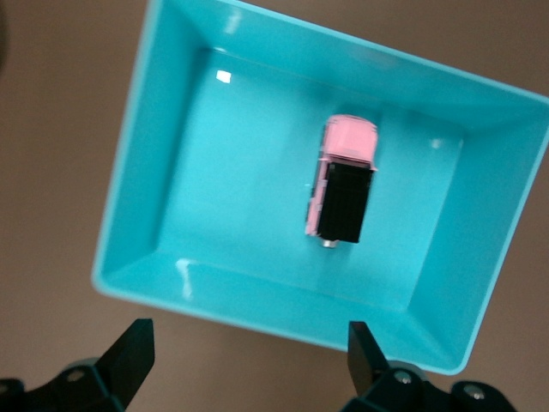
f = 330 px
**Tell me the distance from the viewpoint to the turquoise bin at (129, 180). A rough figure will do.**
271 millimeters.

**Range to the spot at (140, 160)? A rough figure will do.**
280 millimeters.

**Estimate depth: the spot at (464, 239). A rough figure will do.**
320 millimeters.

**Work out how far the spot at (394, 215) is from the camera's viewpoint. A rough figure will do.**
362 millimeters.

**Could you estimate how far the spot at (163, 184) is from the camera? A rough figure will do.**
341 millimeters.

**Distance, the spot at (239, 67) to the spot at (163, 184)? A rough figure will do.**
142 millimeters.

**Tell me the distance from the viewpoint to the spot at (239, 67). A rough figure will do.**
336 millimeters.

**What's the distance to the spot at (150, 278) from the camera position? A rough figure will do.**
300 millimeters.

